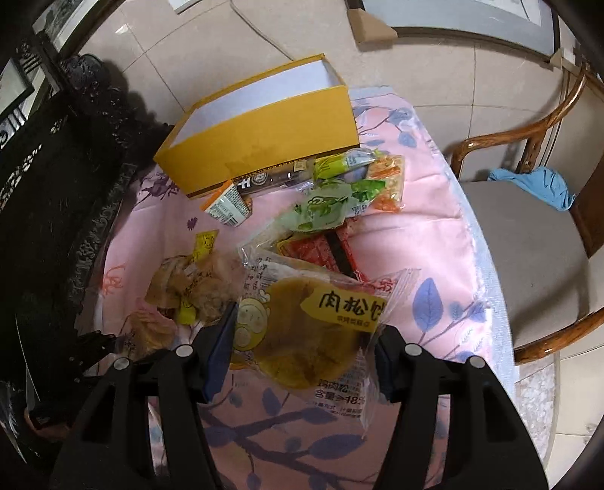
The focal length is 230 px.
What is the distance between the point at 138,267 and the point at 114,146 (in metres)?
0.400

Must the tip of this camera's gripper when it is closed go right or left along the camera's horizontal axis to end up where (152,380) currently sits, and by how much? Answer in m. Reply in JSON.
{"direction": "left", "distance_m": 0.052}

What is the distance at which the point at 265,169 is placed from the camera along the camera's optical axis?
35.3 centimetres

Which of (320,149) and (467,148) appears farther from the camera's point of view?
(467,148)

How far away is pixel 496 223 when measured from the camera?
426 millimetres

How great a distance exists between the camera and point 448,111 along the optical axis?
46.5cm

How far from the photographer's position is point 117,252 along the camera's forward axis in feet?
1.365

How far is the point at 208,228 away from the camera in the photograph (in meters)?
0.348

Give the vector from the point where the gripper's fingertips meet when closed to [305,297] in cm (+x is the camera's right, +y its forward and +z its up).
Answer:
(0.1, -3.3, 1.5)

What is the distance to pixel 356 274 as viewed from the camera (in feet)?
0.712

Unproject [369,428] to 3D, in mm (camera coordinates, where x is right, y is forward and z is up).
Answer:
(63, 155, -163)

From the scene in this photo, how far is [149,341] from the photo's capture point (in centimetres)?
17.1

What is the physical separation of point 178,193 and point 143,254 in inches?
5.99

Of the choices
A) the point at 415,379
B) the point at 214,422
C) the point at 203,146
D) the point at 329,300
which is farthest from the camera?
the point at 203,146

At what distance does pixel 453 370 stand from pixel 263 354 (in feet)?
0.265

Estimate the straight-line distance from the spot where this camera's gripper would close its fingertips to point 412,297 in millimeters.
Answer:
134

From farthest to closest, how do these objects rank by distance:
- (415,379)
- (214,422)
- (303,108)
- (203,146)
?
(203,146)
(303,108)
(214,422)
(415,379)

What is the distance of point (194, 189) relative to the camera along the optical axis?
0.382 m

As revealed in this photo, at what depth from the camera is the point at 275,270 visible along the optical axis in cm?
11.1

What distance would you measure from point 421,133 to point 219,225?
13.90 inches

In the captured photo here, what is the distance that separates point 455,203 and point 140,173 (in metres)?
0.733

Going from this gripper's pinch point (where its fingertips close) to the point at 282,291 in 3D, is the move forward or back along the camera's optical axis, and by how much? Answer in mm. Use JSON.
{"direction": "back", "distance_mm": 27}

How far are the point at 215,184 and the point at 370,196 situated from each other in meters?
0.269

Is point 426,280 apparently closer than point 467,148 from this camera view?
Yes

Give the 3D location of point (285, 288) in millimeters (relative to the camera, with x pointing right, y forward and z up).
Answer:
(-6, 102, -18)

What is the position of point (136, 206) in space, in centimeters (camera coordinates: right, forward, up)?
(-43.7, 50.8, 10.9)

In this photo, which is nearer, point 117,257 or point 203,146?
point 203,146
